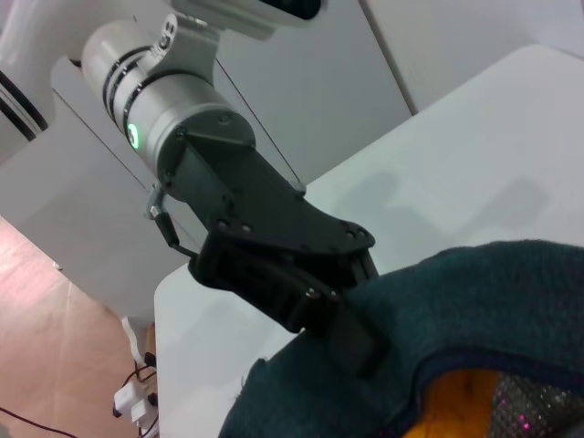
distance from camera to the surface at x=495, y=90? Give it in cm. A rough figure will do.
64 centimeters.

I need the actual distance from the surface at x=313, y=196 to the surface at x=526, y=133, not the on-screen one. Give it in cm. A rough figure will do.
26 centimeters.

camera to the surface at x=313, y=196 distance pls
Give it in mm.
699 millimeters.

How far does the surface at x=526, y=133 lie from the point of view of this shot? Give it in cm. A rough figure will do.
57 centimeters.

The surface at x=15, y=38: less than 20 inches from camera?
Yes.

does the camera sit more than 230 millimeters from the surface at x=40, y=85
Yes.

